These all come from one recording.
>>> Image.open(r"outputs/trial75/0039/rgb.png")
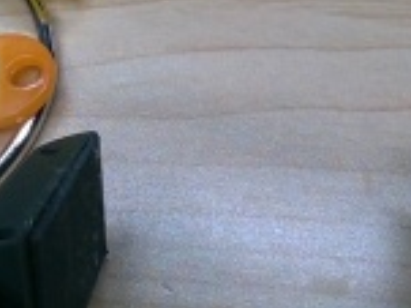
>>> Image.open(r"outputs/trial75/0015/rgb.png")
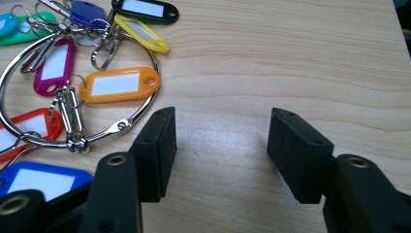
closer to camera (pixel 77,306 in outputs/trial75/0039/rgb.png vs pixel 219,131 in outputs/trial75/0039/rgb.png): pixel 77,306 in outputs/trial75/0039/rgb.png
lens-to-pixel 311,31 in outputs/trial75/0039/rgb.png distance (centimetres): 13.3
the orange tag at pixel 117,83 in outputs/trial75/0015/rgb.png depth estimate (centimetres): 12.5
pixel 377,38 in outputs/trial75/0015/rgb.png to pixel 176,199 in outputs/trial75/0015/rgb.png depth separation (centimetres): 4.8
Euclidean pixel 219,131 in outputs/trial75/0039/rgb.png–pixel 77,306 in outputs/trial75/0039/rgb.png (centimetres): 5.2
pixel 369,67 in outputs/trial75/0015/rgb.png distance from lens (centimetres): 13.9
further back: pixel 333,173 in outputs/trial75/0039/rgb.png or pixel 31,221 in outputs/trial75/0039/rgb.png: pixel 333,173 in outputs/trial75/0039/rgb.png
